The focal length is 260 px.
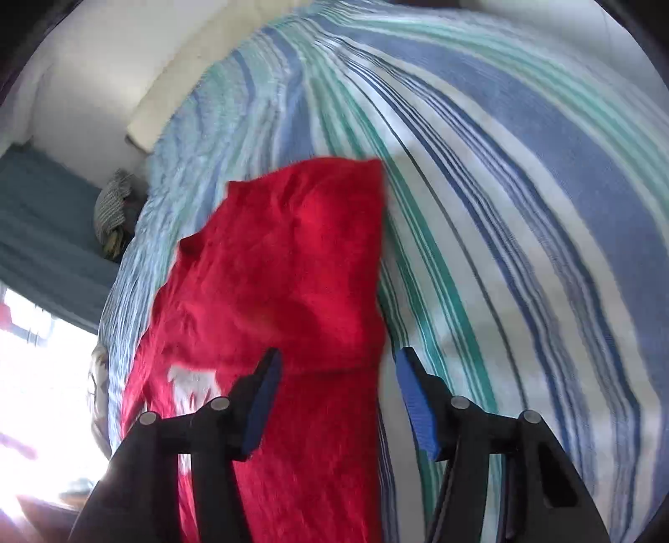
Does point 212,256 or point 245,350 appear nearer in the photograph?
point 245,350

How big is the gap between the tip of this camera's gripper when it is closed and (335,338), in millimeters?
13

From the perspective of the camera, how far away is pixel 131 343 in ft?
1.38

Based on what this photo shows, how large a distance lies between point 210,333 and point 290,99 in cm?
39.1

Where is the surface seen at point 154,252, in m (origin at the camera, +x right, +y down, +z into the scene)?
(-0.457, -0.088, 0.521)

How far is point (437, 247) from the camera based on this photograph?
12.8 centimetres

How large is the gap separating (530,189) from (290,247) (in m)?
0.16

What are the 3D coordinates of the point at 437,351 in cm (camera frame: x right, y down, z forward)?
(4.7, 3.0, 11.4)

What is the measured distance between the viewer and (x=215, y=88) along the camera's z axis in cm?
84.8

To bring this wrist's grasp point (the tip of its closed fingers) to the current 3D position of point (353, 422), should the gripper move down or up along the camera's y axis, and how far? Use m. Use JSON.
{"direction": "down", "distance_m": 0.033}

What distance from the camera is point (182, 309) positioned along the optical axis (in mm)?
271

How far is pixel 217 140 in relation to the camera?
634 mm

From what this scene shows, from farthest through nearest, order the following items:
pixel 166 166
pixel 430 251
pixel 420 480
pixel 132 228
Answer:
pixel 132 228
pixel 166 166
pixel 430 251
pixel 420 480

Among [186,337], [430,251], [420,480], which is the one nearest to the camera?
[420,480]

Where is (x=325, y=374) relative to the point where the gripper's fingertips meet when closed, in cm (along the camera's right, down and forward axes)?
(-0.8, 1.1, 0.7)

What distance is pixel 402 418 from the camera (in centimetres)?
11.3

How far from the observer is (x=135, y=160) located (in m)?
1.43

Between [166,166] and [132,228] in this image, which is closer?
[166,166]

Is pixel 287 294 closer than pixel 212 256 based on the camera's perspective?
Yes

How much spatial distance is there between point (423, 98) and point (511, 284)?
0.17m

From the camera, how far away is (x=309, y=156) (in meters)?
0.22

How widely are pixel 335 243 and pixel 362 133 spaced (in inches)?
4.49

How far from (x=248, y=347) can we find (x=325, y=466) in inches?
3.84

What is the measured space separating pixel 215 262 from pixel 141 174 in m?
2.21

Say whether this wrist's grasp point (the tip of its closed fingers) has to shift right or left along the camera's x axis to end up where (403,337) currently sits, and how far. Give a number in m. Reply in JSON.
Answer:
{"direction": "right", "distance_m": 0.032}

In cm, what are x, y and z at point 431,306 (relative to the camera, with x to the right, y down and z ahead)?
(4.6, 0.9, 12.1)

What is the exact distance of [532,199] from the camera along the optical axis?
0.10 meters
